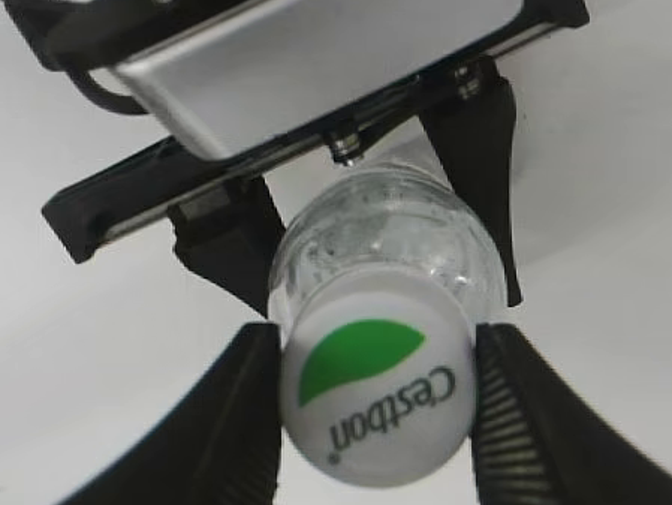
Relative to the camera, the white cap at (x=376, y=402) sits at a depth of 111 millimetres.
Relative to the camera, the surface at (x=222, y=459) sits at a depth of 85 millimetres.
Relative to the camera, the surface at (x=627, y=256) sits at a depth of 272 millimetres.
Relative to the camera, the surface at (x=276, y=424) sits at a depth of 114 millimetres.
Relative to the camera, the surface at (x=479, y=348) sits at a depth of 111 millimetres.
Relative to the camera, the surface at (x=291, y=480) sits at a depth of 301 millimetres.
